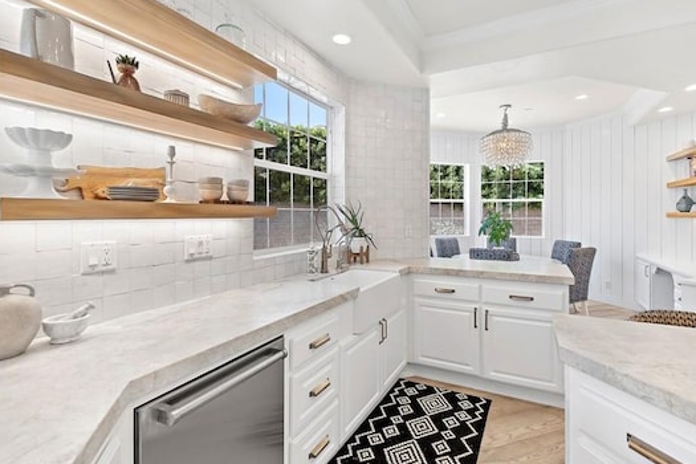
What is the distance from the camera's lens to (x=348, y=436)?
2069 millimetres

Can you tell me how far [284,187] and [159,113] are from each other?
4.39 feet

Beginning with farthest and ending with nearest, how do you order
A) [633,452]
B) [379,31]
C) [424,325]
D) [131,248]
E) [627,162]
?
1. [627,162]
2. [424,325]
3. [379,31]
4. [131,248]
5. [633,452]

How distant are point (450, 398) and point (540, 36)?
2.75 metres

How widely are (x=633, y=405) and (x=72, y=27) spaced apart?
2.09 metres

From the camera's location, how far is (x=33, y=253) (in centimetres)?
126

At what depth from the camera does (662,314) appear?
1408mm

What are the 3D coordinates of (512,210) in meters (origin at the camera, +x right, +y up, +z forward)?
(2.91, 0.39, 6.26)

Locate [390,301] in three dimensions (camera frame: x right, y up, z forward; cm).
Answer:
(30, -48, 255)

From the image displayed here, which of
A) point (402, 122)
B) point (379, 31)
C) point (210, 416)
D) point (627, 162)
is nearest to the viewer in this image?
point (210, 416)

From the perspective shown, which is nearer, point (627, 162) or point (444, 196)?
point (627, 162)

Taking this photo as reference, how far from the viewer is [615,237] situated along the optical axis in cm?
498

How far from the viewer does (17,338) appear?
109 centimetres

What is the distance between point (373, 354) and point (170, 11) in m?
2.03

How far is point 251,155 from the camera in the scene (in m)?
2.17

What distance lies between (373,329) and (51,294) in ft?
5.26

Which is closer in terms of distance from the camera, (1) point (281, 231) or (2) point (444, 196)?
(1) point (281, 231)

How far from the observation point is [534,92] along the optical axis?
4210 millimetres

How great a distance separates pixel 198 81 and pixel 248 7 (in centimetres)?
65

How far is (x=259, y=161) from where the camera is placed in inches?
92.9

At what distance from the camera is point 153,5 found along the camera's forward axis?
1.31 metres

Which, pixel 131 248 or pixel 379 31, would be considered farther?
pixel 379 31

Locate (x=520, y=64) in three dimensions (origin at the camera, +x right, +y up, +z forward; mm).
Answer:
(1395, 1355, 2819)
